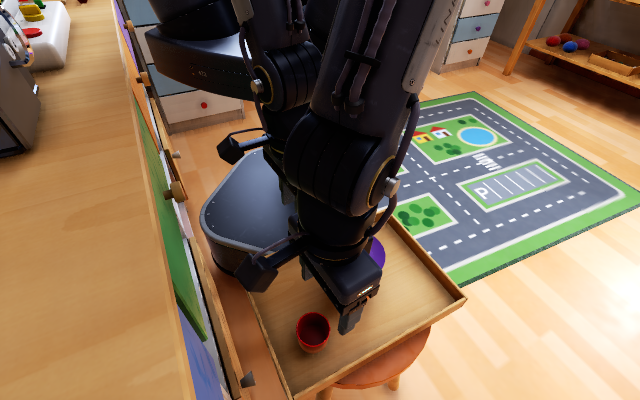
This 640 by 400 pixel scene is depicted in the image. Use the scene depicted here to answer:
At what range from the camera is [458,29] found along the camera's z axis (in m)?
2.080

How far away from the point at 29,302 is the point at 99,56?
18.77 inches

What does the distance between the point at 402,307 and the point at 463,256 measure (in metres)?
0.718

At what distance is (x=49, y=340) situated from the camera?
202 mm

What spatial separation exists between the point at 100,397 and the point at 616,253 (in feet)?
5.336

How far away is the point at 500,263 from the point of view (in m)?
1.132

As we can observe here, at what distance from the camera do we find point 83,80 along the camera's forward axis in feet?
1.518

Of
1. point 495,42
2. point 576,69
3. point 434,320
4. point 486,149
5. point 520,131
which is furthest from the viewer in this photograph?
point 495,42

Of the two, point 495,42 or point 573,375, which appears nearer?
point 573,375

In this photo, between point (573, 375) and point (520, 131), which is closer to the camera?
point (573, 375)

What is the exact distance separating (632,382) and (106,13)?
1.674 m

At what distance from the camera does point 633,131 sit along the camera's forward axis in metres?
1.818

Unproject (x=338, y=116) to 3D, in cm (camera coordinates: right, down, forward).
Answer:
(1.2, -5.6, 20.6)

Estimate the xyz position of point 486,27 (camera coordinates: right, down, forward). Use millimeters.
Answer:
(1192, -1235, 2190)

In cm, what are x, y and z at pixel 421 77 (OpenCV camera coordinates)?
(6.5, -7.9, 19.7)

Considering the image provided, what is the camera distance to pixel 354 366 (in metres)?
0.456

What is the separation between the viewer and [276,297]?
553 millimetres

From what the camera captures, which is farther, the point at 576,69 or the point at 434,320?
the point at 576,69

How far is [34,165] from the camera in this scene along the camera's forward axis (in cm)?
32.3

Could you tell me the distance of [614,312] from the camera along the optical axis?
101.4 cm

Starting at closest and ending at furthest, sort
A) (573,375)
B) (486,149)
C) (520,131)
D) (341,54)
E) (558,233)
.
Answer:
(341,54)
(573,375)
(558,233)
(486,149)
(520,131)

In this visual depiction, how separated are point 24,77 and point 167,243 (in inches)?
12.40

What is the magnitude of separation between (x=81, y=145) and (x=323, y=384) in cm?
43.7
